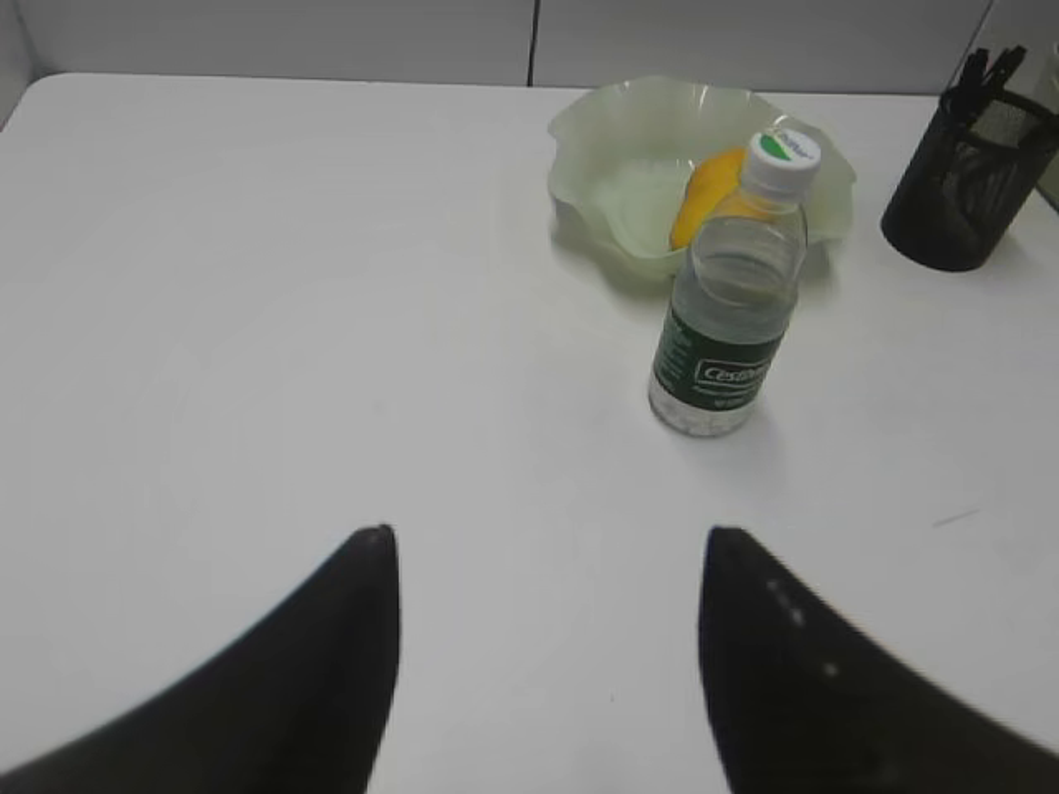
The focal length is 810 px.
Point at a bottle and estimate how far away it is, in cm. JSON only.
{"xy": [733, 301], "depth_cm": 38.4}
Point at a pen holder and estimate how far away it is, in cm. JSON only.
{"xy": [980, 157], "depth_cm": 52.3}
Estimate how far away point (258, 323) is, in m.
0.483
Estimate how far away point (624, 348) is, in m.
0.497
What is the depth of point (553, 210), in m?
0.586
